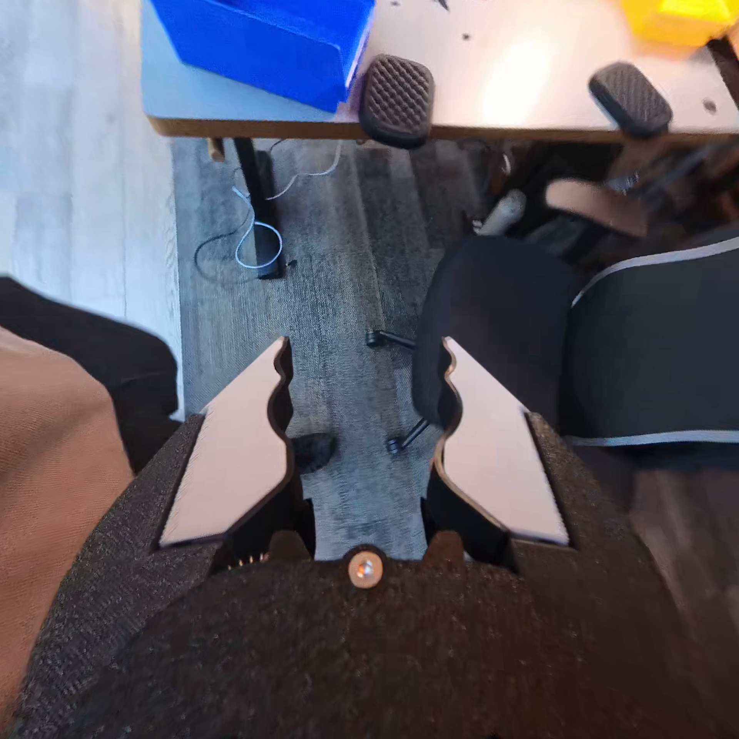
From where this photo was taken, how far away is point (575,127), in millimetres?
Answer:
Estimated at 613 millimetres.
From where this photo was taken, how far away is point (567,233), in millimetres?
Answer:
Maybe 1071 millimetres.
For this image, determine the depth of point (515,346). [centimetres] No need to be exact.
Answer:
I'd say 75 centimetres.
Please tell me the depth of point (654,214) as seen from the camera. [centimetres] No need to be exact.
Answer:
It's 100 centimetres away.
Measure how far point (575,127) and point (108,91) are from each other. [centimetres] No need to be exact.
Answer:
They're about 169 centimetres apart.
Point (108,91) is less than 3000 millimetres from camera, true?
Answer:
Yes
